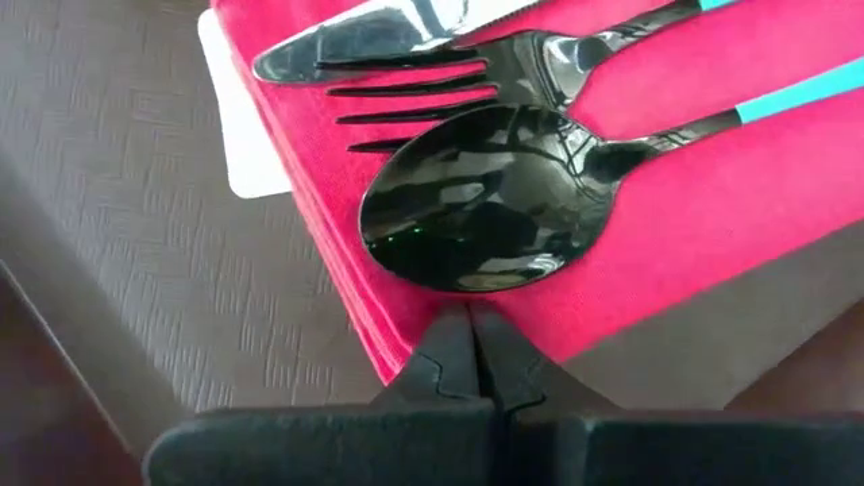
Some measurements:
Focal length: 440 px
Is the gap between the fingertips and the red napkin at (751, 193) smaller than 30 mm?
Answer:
No
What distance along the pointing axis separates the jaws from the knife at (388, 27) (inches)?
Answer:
0.9 in ahead.
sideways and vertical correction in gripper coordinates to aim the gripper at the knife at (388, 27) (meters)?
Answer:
You'd move 0.022 m left and 0.070 m up.
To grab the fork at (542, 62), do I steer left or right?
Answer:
Easy: right.
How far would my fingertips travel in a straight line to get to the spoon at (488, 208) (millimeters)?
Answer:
My estimate: 29 mm.
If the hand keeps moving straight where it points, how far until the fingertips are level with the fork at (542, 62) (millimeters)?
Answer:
The fork at (542, 62): 21 mm.
